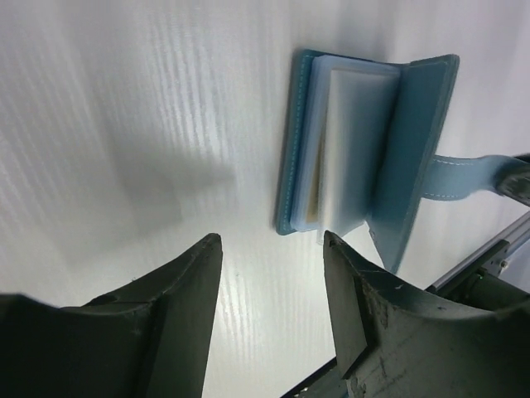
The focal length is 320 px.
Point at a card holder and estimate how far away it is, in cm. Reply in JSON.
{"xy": [361, 163], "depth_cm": 19.2}
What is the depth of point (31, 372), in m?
0.038
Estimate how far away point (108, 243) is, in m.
0.143
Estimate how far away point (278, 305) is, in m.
0.230
